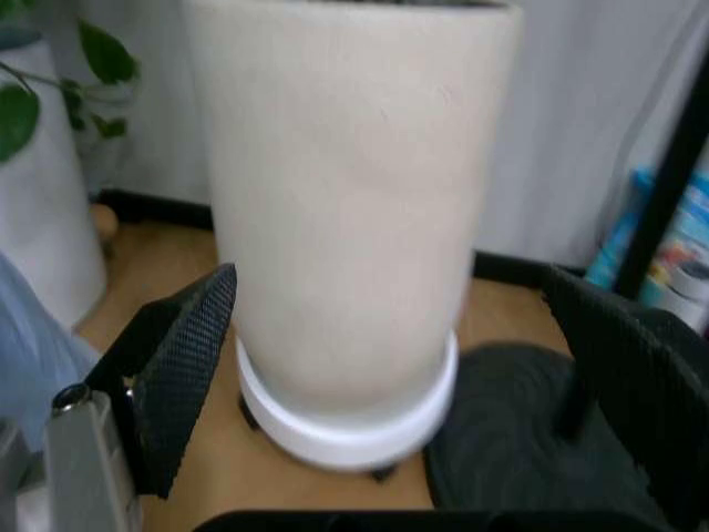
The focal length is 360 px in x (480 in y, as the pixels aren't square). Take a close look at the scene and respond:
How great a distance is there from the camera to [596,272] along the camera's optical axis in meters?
0.756

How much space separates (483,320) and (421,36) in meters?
0.646

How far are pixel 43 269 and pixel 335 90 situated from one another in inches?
28.09

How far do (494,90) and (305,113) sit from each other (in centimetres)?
19.6

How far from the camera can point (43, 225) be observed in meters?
0.674

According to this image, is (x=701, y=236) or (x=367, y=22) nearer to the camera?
(x=367, y=22)

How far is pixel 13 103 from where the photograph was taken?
1.560 feet

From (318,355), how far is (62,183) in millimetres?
634

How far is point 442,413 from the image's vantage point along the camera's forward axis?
23.98 inches

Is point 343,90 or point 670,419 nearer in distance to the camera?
point 670,419

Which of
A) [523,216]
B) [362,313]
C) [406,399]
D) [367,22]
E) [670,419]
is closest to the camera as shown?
[670,419]

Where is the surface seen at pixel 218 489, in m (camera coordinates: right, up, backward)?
(-0.214, -0.261, -0.563)

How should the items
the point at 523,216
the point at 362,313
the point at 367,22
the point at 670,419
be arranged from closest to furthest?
the point at 670,419 → the point at 367,22 → the point at 362,313 → the point at 523,216

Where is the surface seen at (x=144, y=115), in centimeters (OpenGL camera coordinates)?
(-57.5, 31.9, -96.9)

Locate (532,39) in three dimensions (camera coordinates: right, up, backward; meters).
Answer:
(0.372, 0.360, -0.733)

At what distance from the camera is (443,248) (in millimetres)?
415

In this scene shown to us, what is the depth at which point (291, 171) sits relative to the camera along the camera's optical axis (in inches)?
13.80

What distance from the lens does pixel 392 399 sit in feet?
1.655

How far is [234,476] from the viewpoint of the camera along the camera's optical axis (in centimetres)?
57.8

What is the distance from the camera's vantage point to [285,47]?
12.23 inches

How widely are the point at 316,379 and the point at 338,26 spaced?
12.36 inches

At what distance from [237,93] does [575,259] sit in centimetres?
87.4

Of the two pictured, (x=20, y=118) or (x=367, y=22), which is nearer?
(x=367, y=22)
